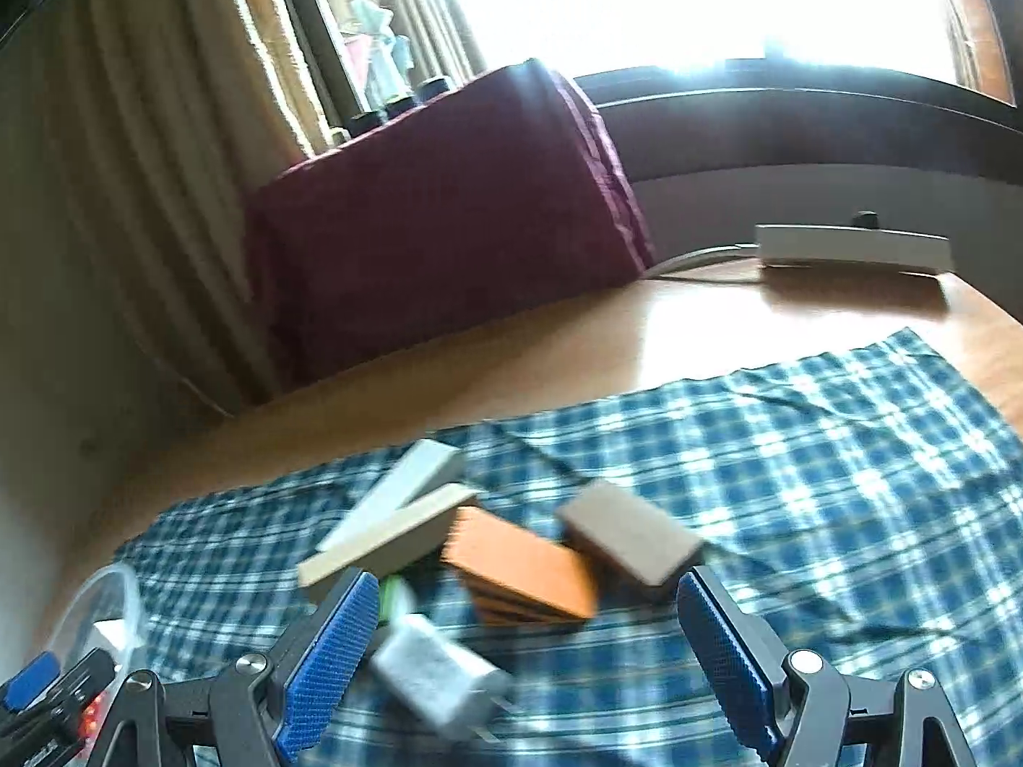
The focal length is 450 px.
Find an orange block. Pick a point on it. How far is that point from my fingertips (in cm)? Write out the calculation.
Where the fingertips would meet: at (530, 569), depth ≈ 12.9 cm
Orange block: at (519, 573), depth ≈ 15.7 cm
Forward = object depth - fingertip depth = 15.7 - 12.9 = 2.8 cm
Right of the fingertips ≈ -0.4 cm
Down from the fingertips ≈ 0.9 cm
Straight-line distance = √(forward² + right² + down²) = √(2.8² + (-0.4)² + 0.9²) = 3.0 cm
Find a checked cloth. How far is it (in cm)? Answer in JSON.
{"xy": [863, 504], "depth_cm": 14.6}
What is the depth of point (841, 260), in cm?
26.9
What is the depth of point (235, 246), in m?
0.473
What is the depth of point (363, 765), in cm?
13.3
